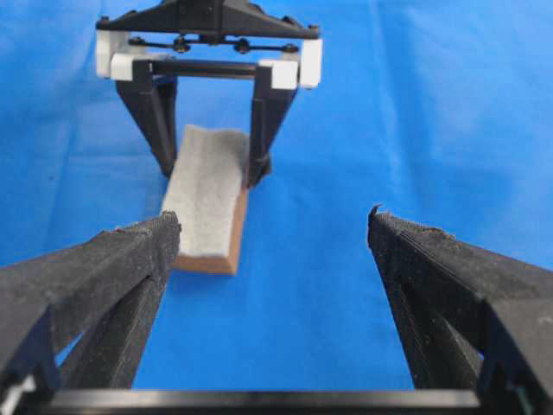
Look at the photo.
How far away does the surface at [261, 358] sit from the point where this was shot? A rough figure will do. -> 0.35 meters
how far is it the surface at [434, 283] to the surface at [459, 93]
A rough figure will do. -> 0.39 meters
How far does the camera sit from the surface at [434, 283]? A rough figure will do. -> 0.11 meters
